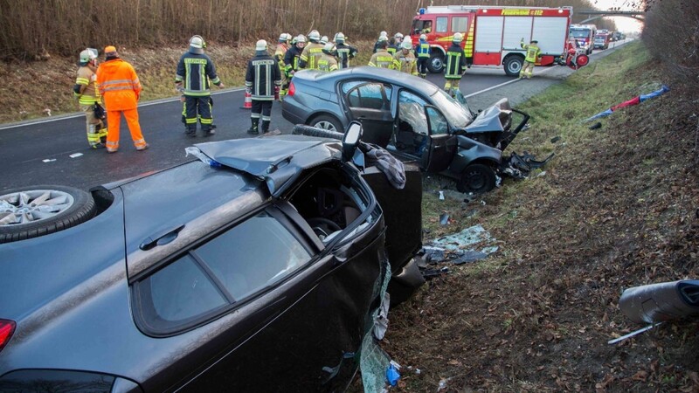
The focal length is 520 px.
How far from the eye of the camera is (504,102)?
327 inches

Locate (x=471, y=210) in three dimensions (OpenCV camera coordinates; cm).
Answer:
(162, 19, 694)

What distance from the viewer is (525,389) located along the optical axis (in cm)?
310

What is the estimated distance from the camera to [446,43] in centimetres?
2430

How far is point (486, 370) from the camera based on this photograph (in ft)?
11.1

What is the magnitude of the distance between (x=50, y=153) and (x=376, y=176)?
6.67m

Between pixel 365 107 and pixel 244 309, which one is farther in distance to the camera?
pixel 365 107

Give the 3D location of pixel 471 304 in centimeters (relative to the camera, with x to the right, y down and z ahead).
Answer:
(100, 89, 430)

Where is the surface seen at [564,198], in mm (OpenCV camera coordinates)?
(2467, 25, 5980)

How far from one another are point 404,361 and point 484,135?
449cm

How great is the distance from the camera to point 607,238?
172 inches

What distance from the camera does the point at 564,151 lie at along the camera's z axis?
8.48m

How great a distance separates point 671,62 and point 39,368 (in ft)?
33.4

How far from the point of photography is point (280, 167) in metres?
2.87

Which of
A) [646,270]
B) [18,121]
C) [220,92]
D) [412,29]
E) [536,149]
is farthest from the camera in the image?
[412,29]

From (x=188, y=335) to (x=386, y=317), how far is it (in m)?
2.09

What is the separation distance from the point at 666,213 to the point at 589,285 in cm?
122

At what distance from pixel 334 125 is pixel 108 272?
6029mm

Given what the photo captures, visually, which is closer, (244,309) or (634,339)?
(244,309)

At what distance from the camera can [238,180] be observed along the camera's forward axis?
9.36 feet

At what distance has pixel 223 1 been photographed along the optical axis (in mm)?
20422

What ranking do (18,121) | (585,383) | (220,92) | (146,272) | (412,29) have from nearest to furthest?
1. (146,272)
2. (585,383)
3. (18,121)
4. (220,92)
5. (412,29)

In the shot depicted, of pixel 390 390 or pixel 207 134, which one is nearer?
pixel 390 390
